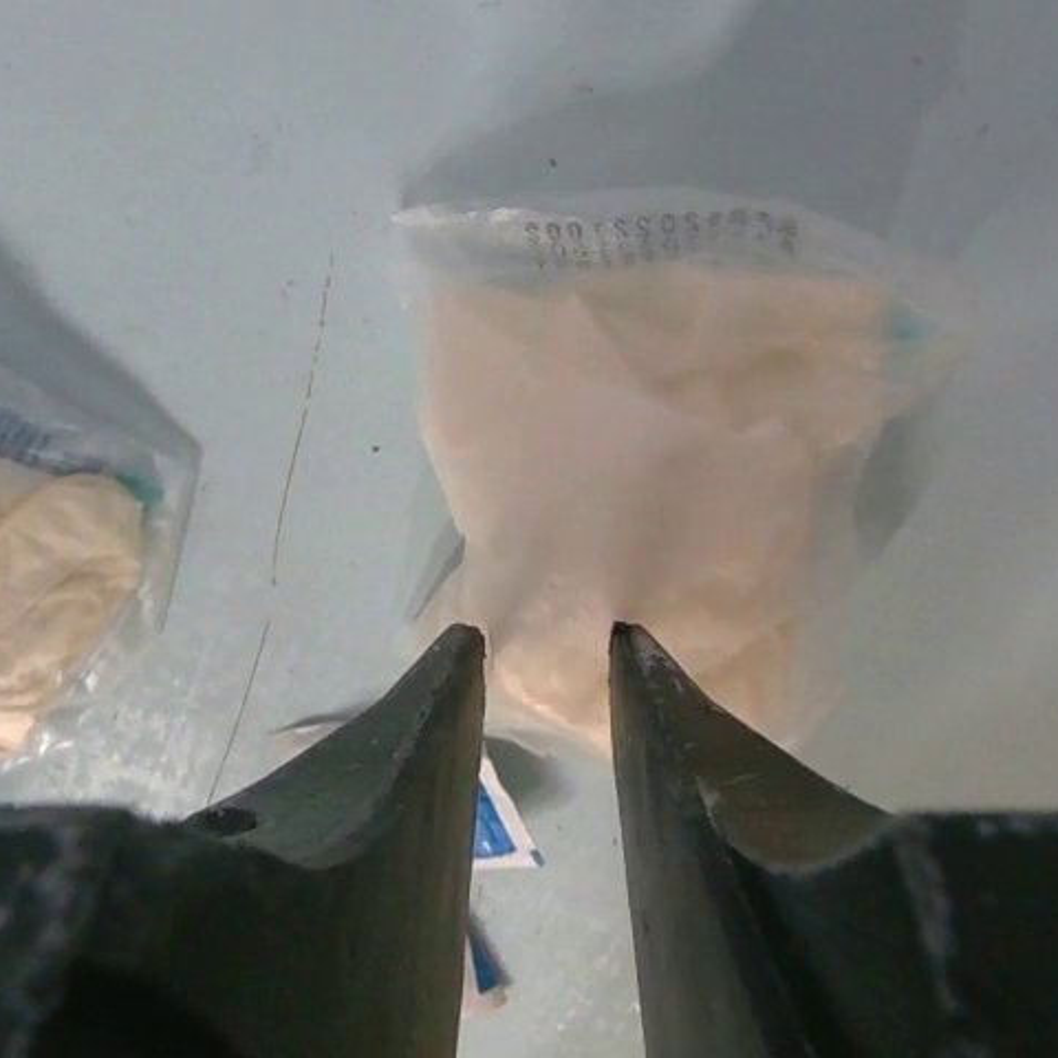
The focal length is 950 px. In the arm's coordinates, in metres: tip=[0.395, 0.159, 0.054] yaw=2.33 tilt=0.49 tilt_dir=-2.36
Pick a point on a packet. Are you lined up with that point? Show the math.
Packet: pixel (686, 340)
Where the gripper would land: (545, 614)
Gap right in the image: about 0.021 m
Gap up in the image: about 0.044 m
Image right, in the arm's axes = (cos(yaw), sin(yaw)) = (cos(2.33), sin(2.33)) = (-0.688, 0.725)
Image up, in the arm's axes = (-sin(yaw), cos(yaw)) = (-0.725, -0.688)
Move = gap right * image right + gap up * image up = 0.021 * (-0.688, 0.725) + 0.044 * (-0.725, -0.688) = (-0.046, -0.015) m
New position = tip + move = (0.395, 0.159) + (-0.046, -0.015) = (0.349, 0.144) m
Distance to move = sqrt((-0.046)^2 + (-0.015)^2) = 0.048 m
Lined up (within 0.02 m)? 0.048 >= 0.02, so no
